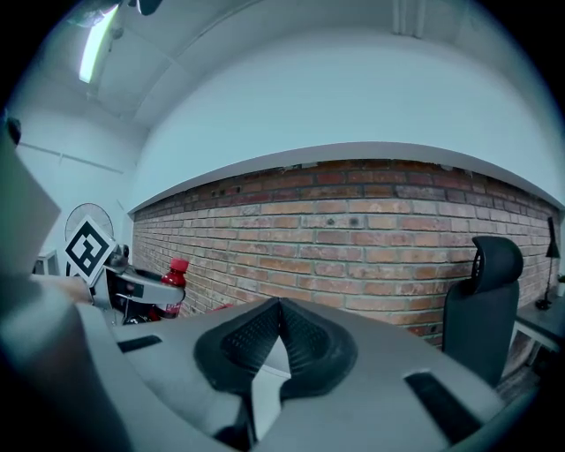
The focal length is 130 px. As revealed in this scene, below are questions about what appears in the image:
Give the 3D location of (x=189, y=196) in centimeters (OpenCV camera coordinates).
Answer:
(-65.0, -21.0, 80.5)

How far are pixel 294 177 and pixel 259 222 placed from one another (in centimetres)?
24.6

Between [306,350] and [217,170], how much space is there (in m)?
0.634

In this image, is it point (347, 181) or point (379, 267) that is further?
point (347, 181)

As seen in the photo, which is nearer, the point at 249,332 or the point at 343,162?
the point at 249,332

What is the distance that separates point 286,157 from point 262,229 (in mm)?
301

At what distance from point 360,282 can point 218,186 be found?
81.2cm

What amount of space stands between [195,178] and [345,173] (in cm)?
69.4

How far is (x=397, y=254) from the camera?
1.204ft

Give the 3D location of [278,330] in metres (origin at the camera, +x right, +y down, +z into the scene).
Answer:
(-0.004, 0.088, 0.097)

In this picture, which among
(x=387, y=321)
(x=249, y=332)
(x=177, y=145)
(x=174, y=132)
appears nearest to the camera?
(x=249, y=332)

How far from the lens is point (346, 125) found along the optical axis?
32.4 cm

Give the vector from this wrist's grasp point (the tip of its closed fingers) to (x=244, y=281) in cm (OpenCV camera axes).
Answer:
(-16.7, 19.8, 46.9)

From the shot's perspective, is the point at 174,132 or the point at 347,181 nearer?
the point at 347,181

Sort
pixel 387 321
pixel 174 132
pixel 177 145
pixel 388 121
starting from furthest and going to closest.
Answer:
1. pixel 174 132
2. pixel 177 145
3. pixel 387 321
4. pixel 388 121

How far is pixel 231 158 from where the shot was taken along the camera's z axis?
0.477 m

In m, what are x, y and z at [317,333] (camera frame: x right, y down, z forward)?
(0.019, 0.060, 0.062)

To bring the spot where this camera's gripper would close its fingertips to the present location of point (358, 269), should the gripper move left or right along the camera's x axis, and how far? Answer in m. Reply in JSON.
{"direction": "right", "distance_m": 0.269}

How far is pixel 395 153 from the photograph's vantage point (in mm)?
325

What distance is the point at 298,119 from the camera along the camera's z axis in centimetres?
38.0

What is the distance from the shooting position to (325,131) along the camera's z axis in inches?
13.72

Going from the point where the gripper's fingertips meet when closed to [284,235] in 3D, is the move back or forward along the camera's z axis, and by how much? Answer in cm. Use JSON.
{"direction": "forward", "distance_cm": 41.8}

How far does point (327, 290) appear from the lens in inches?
17.56

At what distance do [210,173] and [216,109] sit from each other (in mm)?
434

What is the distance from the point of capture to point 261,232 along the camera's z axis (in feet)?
1.851

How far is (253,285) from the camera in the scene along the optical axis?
557 millimetres

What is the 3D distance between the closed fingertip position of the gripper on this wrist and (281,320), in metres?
0.027
